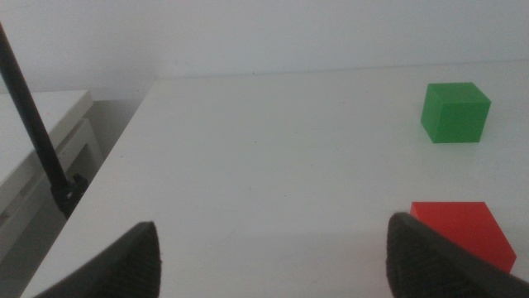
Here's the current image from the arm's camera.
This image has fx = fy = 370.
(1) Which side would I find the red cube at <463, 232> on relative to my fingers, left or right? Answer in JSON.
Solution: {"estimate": "right"}
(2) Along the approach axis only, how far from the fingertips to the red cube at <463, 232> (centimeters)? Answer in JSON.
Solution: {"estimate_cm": 11.9}
